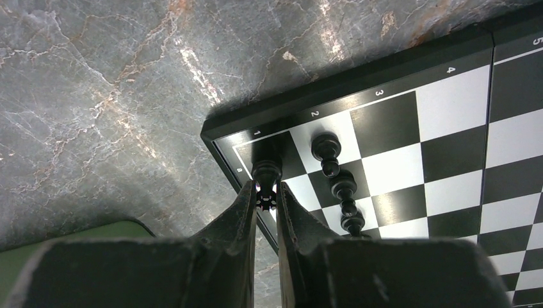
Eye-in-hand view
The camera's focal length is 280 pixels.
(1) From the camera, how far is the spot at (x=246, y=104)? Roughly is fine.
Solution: 0.15 m
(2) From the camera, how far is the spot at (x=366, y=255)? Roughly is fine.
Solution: 0.03 m
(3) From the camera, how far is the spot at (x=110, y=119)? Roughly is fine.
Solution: 0.16 m
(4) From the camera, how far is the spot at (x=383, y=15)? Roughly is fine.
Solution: 0.13 m
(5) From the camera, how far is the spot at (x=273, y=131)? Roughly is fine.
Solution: 0.15 m
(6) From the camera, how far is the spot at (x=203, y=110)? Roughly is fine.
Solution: 0.16 m
